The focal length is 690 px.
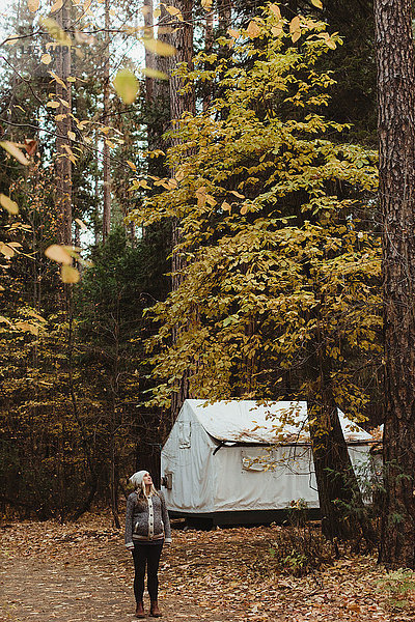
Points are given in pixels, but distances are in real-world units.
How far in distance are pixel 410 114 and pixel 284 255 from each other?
2471 mm

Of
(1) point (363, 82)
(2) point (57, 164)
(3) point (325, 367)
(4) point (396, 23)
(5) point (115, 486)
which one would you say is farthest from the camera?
(2) point (57, 164)

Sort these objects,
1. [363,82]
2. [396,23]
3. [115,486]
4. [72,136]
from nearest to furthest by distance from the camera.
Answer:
[72,136] < [396,23] < [363,82] < [115,486]

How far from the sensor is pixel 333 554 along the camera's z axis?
8.95 m

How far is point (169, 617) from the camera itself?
720 centimetres

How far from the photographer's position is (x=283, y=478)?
45.8 ft

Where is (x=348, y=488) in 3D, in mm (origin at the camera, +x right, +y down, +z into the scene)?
(1935, 2449, 9555)

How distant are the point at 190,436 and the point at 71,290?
7.32 m

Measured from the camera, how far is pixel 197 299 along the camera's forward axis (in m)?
10.1

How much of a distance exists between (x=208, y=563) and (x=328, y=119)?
27.0ft

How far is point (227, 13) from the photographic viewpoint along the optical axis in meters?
19.9

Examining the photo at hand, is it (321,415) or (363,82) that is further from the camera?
(363,82)

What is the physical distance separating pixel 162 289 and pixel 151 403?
21.2 feet

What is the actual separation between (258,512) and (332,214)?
6.49 metres

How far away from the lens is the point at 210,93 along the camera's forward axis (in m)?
14.9

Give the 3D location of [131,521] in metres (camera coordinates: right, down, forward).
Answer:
(-0.78, 2.17, 7.13)

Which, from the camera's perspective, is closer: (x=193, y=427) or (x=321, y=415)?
(x=321, y=415)

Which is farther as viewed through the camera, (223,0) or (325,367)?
(223,0)

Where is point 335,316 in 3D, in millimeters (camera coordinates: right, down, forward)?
(1533, 68, 8305)

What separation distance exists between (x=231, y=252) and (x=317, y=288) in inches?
49.6

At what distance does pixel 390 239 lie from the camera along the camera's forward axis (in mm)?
7816

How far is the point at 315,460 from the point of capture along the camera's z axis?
10.1 meters

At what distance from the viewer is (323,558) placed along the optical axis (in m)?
8.62
